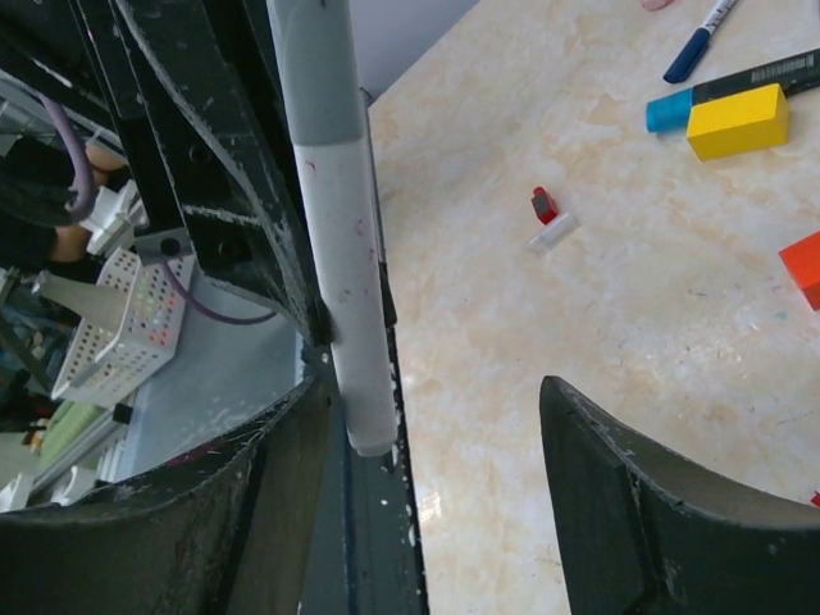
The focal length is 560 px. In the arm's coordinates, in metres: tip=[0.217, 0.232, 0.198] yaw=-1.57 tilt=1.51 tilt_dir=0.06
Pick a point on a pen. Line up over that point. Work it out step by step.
Pen: at (692, 51)
Going straight down, the gripper lands at: (435, 387)
Offset right in the picture: about 0.090 m
Offset up in the picture: about 0.306 m
Picture right, in the arm's axes = (cos(yaw), sin(yaw)) = (cos(-1.57), sin(-1.57)) = (0.001, -1.000)
Picture up, in the arm's axes = (-sin(yaw), cos(yaw)) = (1.000, 0.001)
Move = offset right * picture right + offset up * picture up = 0.090 * (0.001, -1.000) + 0.306 * (1.000, 0.001) = (0.306, -0.090) m
Target = tip + move = (0.217, 0.232) + (0.306, -0.090) = (0.523, 0.142) m
Length of the move = sqrt(0.306^2 + (-0.090)^2) = 0.319 m
Lined up already (within 0.02 m)? 0.319 >= 0.02, so no
